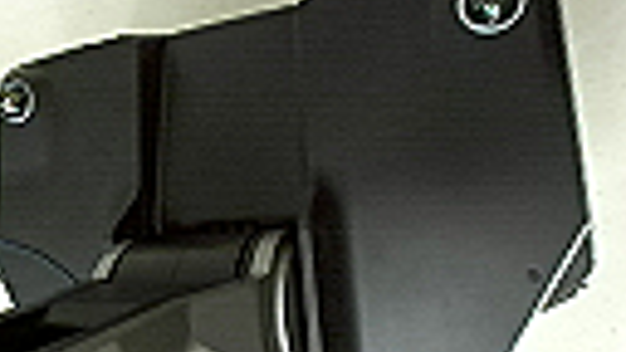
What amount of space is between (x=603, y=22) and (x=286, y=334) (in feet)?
1.92

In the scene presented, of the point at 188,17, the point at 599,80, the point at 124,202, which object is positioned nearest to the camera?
the point at 124,202

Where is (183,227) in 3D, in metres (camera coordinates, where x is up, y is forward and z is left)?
(-0.057, 0.482, 0.144)

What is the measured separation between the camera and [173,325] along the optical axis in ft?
0.84

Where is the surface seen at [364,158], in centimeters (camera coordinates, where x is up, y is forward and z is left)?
(1.5, 40.6, -4.6)

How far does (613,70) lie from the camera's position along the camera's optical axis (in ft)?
1.99

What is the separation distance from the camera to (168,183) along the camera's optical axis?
498 millimetres

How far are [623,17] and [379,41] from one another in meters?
0.40

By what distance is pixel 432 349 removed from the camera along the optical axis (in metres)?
0.38

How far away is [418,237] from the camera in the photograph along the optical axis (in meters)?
0.39

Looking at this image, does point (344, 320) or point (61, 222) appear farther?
point (61, 222)

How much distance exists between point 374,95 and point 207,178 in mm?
201

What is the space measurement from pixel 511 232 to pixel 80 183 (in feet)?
1.48

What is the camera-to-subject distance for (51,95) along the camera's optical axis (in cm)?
52.6

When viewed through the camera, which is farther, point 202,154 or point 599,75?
point 599,75

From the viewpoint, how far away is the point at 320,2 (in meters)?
0.43

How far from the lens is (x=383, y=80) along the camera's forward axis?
1.350ft

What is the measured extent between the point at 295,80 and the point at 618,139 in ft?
1.44

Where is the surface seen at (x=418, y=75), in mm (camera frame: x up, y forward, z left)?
(90, 406, -93)

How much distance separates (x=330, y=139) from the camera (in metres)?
0.41

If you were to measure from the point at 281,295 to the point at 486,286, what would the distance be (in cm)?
17.5

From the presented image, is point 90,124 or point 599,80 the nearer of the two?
point 90,124

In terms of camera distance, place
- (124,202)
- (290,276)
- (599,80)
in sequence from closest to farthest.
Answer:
(290,276) → (124,202) → (599,80)
